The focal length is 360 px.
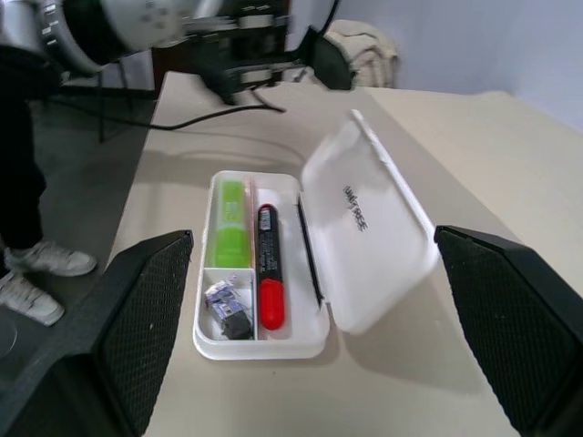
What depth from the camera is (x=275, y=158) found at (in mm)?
420

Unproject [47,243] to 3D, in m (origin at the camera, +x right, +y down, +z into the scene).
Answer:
(-0.683, 0.071, 1.017)

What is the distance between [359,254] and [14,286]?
102.2cm

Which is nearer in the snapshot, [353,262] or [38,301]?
[353,262]

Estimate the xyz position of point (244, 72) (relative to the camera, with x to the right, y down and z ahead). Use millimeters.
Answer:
(-30, -105, 256)

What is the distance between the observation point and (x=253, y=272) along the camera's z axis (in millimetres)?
264

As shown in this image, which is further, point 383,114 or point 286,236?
point 383,114

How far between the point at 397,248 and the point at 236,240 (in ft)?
0.417

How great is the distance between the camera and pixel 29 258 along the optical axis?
983 mm

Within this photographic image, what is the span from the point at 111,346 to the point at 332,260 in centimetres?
23.0

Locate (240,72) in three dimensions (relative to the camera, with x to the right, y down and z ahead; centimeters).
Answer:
(-3.3, -10.4, 25.5)

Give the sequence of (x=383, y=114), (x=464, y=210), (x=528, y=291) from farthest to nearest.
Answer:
(x=383, y=114)
(x=464, y=210)
(x=528, y=291)

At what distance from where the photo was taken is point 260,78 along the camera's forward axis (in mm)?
266

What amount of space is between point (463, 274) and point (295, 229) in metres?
0.239

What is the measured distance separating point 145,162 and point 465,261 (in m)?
0.363

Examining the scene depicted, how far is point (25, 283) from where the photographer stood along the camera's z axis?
93.9 centimetres

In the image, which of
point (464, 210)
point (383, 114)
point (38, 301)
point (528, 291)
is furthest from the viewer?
point (38, 301)

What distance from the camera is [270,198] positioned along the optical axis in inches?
13.86

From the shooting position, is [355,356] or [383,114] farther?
[383,114]

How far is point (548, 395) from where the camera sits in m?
0.060

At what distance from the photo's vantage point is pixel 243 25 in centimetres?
23.9

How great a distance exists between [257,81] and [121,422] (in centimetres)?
24.8

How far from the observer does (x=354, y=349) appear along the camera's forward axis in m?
0.239
